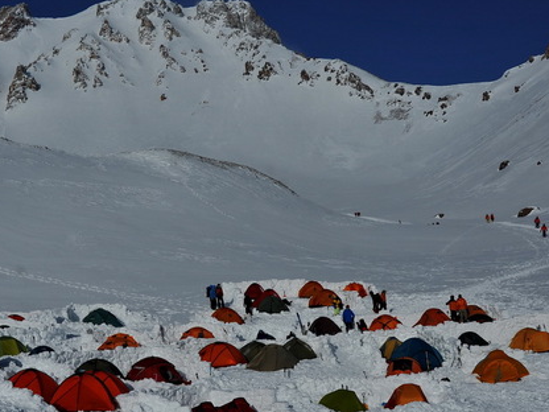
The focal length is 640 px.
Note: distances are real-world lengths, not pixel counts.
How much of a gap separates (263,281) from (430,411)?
20197 millimetres

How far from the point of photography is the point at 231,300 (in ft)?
107

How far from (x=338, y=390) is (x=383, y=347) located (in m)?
6.64

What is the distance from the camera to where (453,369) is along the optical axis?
19.6 meters

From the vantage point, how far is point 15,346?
21015mm

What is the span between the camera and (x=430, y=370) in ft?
65.1

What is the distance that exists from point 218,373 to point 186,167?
56323 mm

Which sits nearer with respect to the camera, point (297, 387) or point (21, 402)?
point (21, 402)

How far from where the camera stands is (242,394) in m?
15.6

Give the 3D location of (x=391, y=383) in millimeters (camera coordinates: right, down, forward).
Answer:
(3008, 4657, 17144)

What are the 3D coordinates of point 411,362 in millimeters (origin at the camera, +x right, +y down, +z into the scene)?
(3939, 4592, 19271)

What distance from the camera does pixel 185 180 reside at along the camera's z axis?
227ft

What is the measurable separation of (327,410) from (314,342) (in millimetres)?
7154

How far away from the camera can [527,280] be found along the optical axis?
35.5 m

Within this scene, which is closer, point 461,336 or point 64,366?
point 64,366

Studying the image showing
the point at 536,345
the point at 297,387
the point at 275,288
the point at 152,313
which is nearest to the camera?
the point at 297,387

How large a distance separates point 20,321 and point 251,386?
1256 cm

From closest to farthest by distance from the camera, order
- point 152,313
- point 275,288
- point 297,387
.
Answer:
point 297,387, point 152,313, point 275,288

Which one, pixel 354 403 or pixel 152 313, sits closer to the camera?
pixel 354 403

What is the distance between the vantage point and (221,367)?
20503 millimetres

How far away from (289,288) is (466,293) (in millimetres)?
8645

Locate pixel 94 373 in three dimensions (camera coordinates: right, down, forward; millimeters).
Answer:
(-4251, 3948, 14590)

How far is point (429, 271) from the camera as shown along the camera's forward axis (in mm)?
41081
